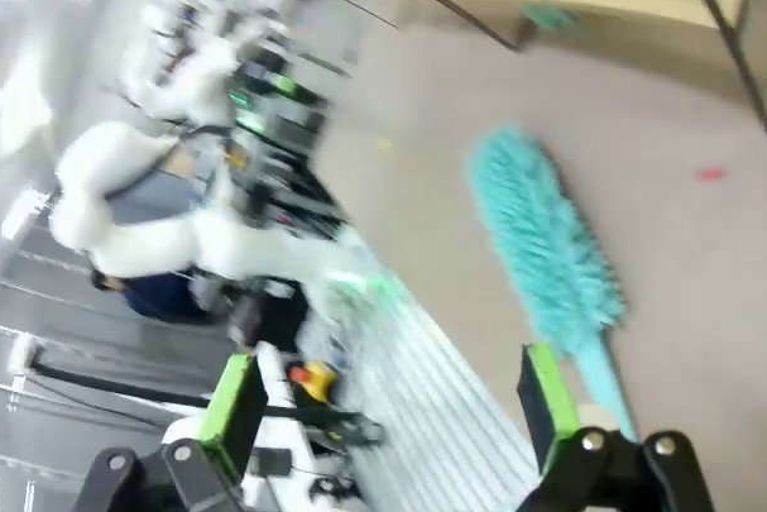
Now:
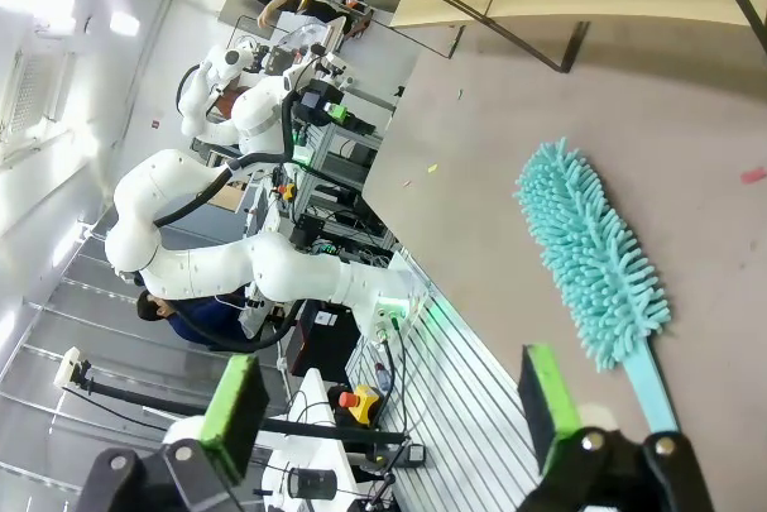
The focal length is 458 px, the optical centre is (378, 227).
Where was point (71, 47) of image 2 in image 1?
[20, 12]
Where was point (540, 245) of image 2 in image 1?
[487, 230]
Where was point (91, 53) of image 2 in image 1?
[41, 18]
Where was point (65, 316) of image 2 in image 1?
[20, 290]
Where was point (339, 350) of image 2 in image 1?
[290, 322]
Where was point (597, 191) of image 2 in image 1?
[551, 180]
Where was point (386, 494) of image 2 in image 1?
[344, 473]
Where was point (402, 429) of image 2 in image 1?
[359, 407]
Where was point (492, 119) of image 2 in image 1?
[443, 96]
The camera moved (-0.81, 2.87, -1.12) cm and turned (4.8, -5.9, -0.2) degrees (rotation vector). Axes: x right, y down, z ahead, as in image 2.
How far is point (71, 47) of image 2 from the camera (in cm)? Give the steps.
In image 1: (20, 12)
Lens distortion: too large to triangulate
Depth ≈ 291.9 cm
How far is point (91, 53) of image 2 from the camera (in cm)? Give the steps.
In image 1: (41, 18)
Lens distortion: too large to triangulate
Depth ≈ 341.5 cm
